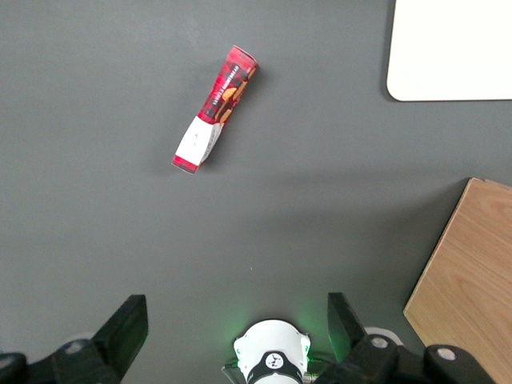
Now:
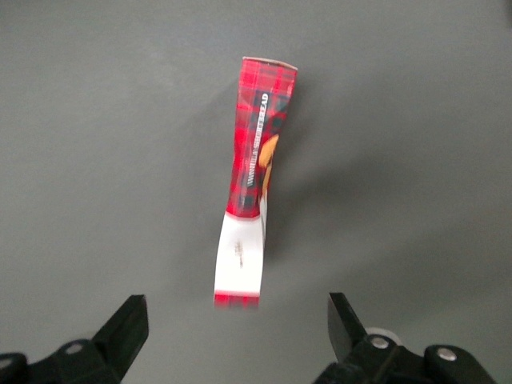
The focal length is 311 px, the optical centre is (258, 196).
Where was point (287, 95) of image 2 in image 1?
[247, 71]
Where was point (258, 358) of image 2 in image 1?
[179, 229]
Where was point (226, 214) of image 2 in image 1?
[196, 117]
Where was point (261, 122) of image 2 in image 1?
[230, 77]
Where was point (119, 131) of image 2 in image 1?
[155, 55]
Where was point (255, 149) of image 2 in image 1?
[223, 89]
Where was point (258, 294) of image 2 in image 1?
[198, 164]
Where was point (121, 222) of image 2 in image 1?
[133, 108]
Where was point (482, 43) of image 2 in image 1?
[362, 94]
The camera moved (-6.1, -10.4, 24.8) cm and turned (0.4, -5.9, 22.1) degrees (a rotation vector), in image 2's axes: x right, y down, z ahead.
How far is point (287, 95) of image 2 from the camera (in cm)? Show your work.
Same point in image 1: (247, 71)
Lens distortion: small
Without the rotation = (247, 71) rotated by (-0.4, 5.9, -22.1) degrees = (233, 81)
Shift in x = 233 - 287 = -54 px
Pixels from centre = 233 - 258 = -25 px
Depth = (focal length × move right - pixels from centre × move ahead) / shift = (311 × (-6.1) - (-25) × 24.8) / (-54) = (-1897.1 - (-620)) / (-54) = -1277.1 / (-54) = 23.6 cm
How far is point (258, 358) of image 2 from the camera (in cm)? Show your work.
Same point in image 1: (179, 229)
Lens distortion: small
Without the rotation = (179, 229) rotated by (-0.4, 5.9, -22.1) degrees = (230, 251)
Shift in y = 251 - 358 = -107 px
Pixels from centre = 251 - 196 = 55 px
Depth = (focal length × move down - pixels from centre × move ahead) / shift = (311 × (-10.4) - 55 × 24.8) / (-107) = (-3234.4 - 1364) / (-107) = -4598.4 / (-107) = 43.0 cm
